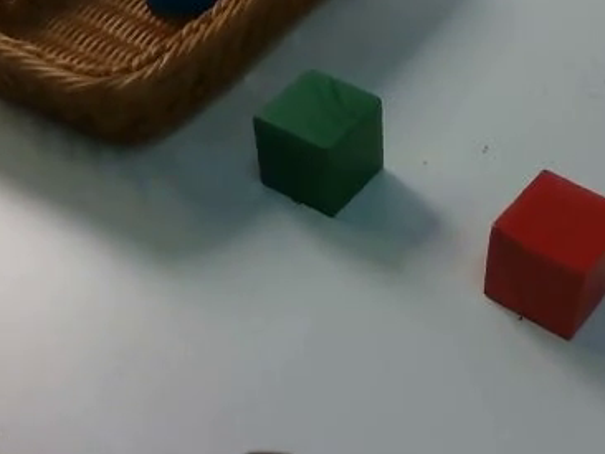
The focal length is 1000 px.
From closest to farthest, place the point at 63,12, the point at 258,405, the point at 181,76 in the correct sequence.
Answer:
the point at 258,405 < the point at 181,76 < the point at 63,12

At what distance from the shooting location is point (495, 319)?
49.5 centimetres

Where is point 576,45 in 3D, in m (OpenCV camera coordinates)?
(0.174, -0.116, 0.643)

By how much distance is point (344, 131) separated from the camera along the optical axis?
1.703 ft

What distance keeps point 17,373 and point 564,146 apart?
0.32 metres

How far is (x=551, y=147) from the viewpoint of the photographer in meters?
0.58

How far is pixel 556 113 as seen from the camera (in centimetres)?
59.9

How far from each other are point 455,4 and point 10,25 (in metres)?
0.29

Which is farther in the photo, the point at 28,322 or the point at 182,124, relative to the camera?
the point at 182,124

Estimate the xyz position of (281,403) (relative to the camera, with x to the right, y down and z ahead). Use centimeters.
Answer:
(-1.0, 8.3, 46.8)

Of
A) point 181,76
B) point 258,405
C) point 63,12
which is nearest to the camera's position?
point 258,405

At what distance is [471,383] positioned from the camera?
469mm

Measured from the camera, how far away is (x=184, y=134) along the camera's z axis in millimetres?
602

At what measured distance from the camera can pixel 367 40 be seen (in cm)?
65.7

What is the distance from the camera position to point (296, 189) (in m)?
0.55

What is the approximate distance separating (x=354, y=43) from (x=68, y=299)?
0.26 m

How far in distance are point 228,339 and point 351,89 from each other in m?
0.15

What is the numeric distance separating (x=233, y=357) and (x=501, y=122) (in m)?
0.22

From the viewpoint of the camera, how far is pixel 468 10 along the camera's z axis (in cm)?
67.5

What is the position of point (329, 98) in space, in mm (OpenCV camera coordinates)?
(15, -69, 538)

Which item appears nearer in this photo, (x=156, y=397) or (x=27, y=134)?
(x=156, y=397)

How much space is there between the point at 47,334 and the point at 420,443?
0.19 meters

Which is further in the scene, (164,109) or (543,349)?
(164,109)
